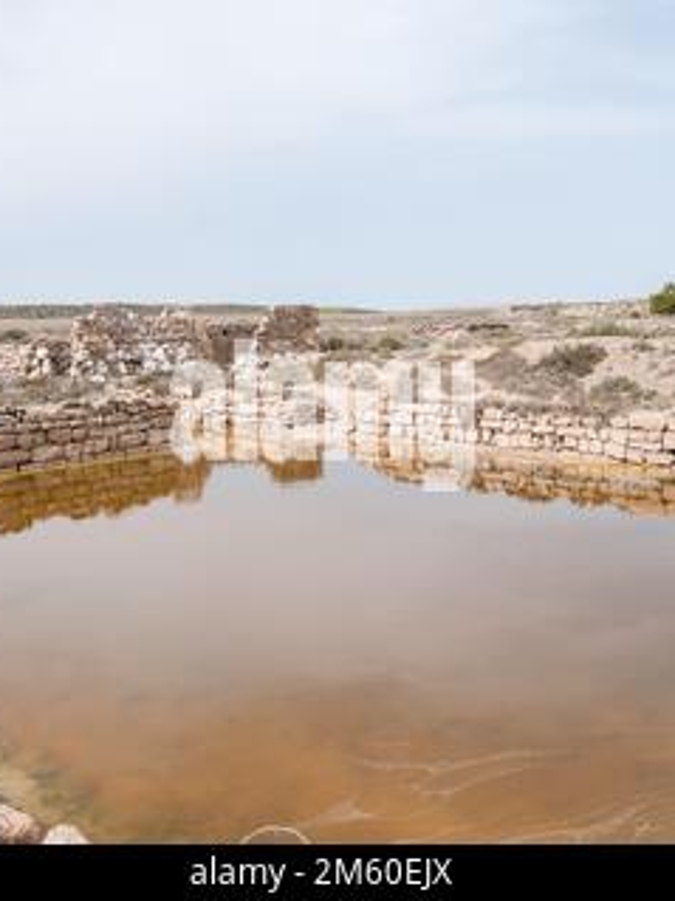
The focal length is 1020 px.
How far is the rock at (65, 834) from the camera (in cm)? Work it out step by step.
Edge pixels: (42, 839), (88, 839)
Actual size ≈ 19.8 cm
Apparent size = 88 - 42 = 46 px
Depth = focal length · actual size / apparent size = 1020 · 19.8 / 46 = 439.0 cm
